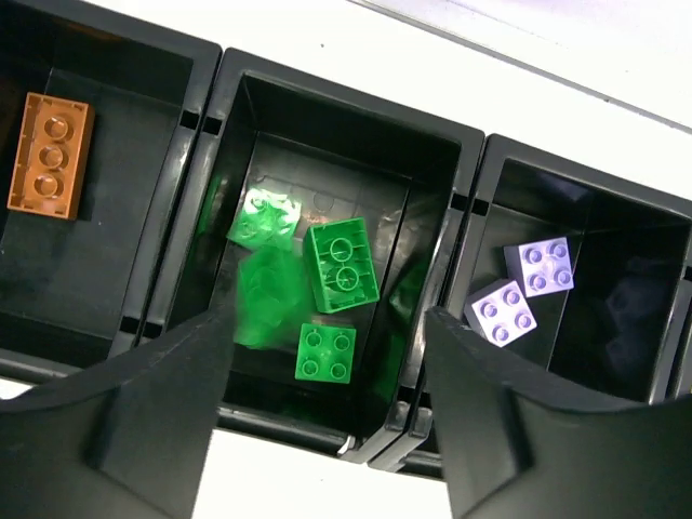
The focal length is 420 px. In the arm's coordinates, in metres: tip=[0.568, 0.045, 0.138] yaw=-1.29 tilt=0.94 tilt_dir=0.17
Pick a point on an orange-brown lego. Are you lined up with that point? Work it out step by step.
Orange-brown lego: at (56, 124)
Spot straight below the gripper: (307, 303)
Error right in the image ≈ -0.138 m
Error up in the image ≈ 0.097 m
Image right, in the arm's axes = (cos(yaw), sin(yaw)) = (cos(-1.29), sin(-1.29)) = (0.277, -0.961)
Image up, in the arm's axes = (-sin(yaw), cos(yaw)) = (0.961, 0.277)
Move = error right × image right + error up × image up = -0.138 × (0.277, -0.961) + 0.097 × (0.961, 0.277) = (0.055, 0.159) m
Goal = tip + move = (0.568, 0.045) + (0.055, 0.159) = (0.623, 0.204) m
Distance to move = √(0.055² + 0.159²) = 0.168 m
Lined up (within 0.02 m)? 0.168 ≥ 0.02, so no
